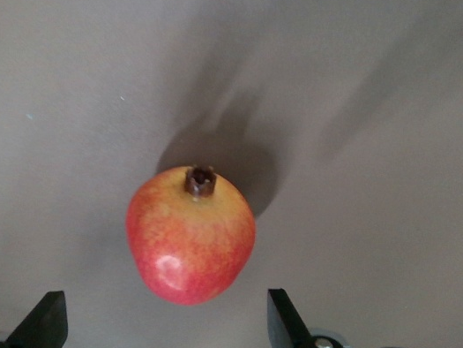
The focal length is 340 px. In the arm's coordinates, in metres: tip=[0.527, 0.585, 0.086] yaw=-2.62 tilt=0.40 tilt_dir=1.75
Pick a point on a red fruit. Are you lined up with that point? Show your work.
Red fruit: pixel (190, 223)
Where the gripper would land: (171, 279)
Offset right in the picture ≈ 0.009 m
Offset up in the picture ≈ 0.026 m
Picture right, in the arm's axes = (cos(yaw), sin(yaw)) = (cos(-2.62), sin(-2.62)) = (-0.867, -0.498)
Picture up, in the arm's axes = (-sin(yaw), cos(yaw)) = (0.498, -0.867)
Move = offset right × picture right + offset up × picture up = 0.009 × (-0.867, -0.498) + 0.026 × (0.498, -0.867) = (0.005, -0.027) m
New position = tip + move = (0.527, 0.585) + (0.005, -0.027) = (0.532, 0.558) m
Length of the move = √(0.005² + (-0.027)²) = 0.027 m
Lined up (within 0.02 m)? 0.027 ≥ 0.02, so no
